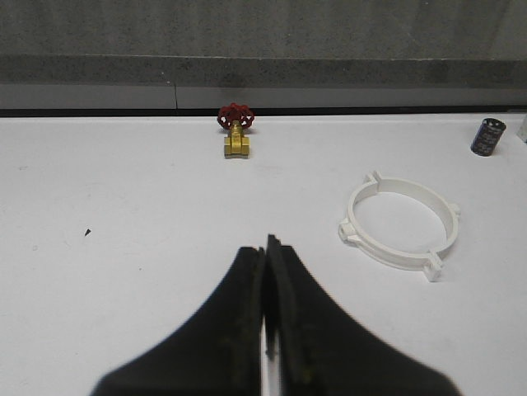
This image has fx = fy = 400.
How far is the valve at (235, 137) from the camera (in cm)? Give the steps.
Actual size ≈ 7.3 cm
Edges: (235, 104), (235, 156)
Size in the image = 156 − 104 = 52 px
Depth = focal length × actual size ÷ size in the image = 400 × 7.3 ÷ 52 = 56.2 cm
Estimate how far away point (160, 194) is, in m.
0.49
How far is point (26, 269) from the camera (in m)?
0.40
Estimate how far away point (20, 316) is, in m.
0.36
